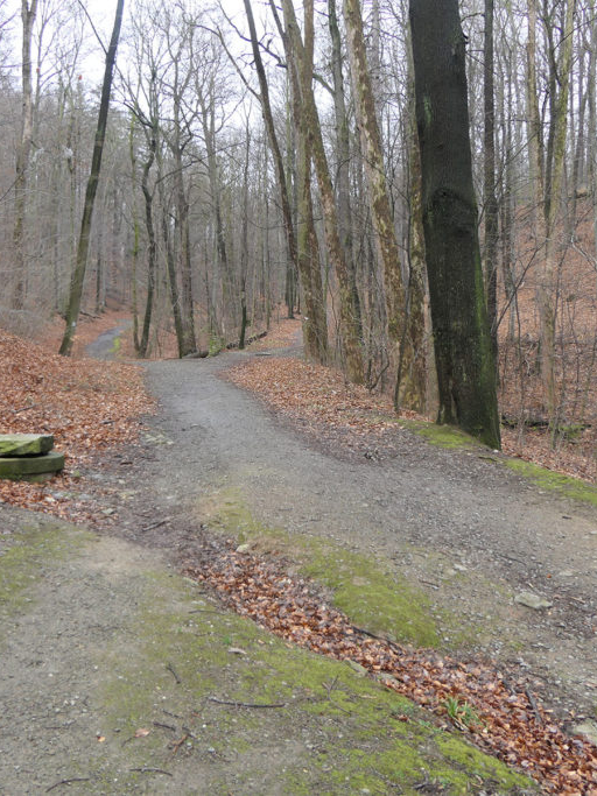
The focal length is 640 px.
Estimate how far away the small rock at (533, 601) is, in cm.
490.2
